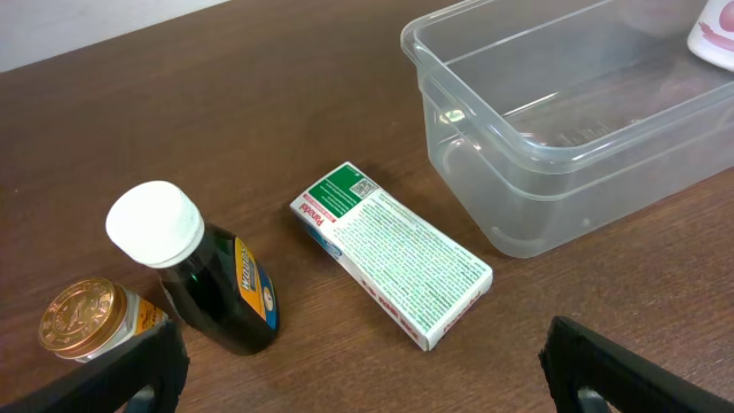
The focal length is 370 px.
how far do I still have to push forward to be even with the bottle at [215, 281]
[inches]
=> 2.4
Along the approach vector, what's the offset from the TCP to the white cap? [inches]
=> 2.0
Homework: given the wrist camera view, must the robot's hand move up or down to point directly at the container at [579, 110]?
=> up
is the box at [421, 275] left of the jaws
Return a boolean.
=> False
What's the sideways correction so the jaws line up with the bottle at [215, 281]? [inches] Positive means right.
=> -2.6
Does reaching the white cap mean moving the hand left or right?
=> left
In the left-right direction, how far is the container at [579, 110] from the fingers? [inches] Use signs: + is right.
=> 6.5
